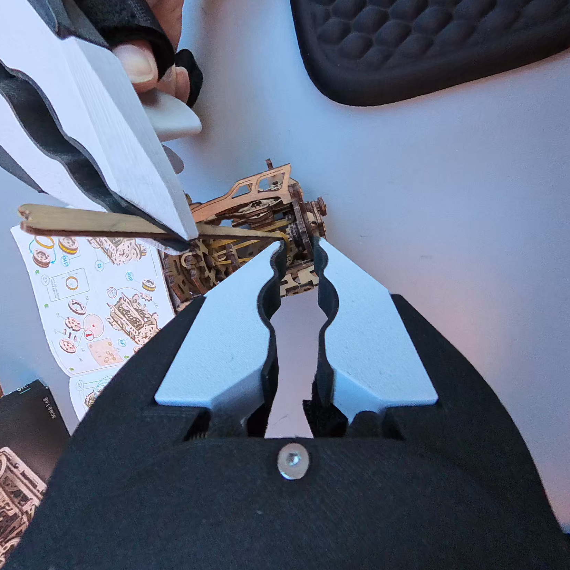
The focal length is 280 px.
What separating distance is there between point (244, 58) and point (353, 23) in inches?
3.05

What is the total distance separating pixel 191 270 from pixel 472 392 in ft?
0.431

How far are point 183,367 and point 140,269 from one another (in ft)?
0.651

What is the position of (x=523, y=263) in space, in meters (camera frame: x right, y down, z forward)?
(0.159, -0.015, 0.174)

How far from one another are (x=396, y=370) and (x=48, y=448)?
0.365 m

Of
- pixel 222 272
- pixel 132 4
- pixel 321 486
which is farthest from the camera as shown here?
pixel 222 272

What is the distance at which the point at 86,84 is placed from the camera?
0.082 m

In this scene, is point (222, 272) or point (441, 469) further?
point (222, 272)

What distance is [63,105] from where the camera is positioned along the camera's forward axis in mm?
87

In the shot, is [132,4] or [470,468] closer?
[470,468]

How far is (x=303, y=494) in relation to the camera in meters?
0.048

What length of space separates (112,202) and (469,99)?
0.206 meters

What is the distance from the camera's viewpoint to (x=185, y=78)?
0.504 ft

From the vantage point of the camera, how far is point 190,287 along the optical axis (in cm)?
15.6

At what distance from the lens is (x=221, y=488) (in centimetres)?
5.0

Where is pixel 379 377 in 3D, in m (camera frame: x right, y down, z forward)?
(0.024, 0.023, 0.069)

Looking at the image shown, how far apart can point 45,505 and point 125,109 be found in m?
0.099

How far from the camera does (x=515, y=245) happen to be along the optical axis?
17.3 cm

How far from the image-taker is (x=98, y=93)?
0.083m

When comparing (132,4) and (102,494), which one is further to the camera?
(132,4)

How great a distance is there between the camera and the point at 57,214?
76mm

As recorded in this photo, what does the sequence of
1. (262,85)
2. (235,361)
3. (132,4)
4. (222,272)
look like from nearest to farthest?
(235,361)
(132,4)
(222,272)
(262,85)

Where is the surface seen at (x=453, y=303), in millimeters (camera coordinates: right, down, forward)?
(121, 12, 192)
